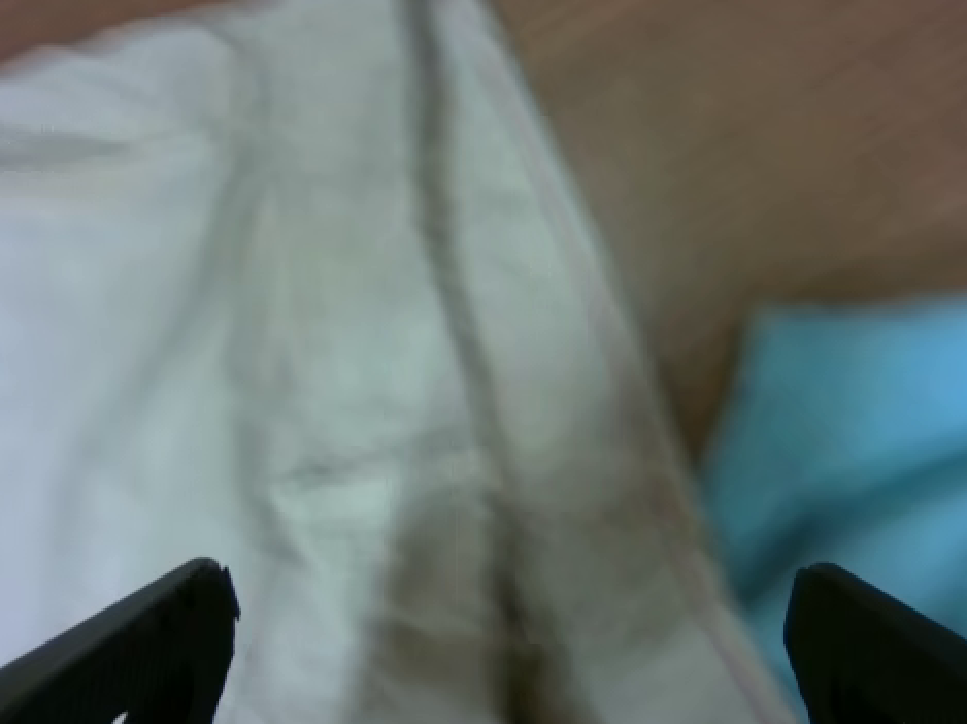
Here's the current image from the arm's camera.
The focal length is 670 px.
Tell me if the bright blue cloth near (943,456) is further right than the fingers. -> yep
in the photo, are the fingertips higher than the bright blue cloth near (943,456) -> Nope.
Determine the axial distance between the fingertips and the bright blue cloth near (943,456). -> 60 millimetres in the pointing direction.
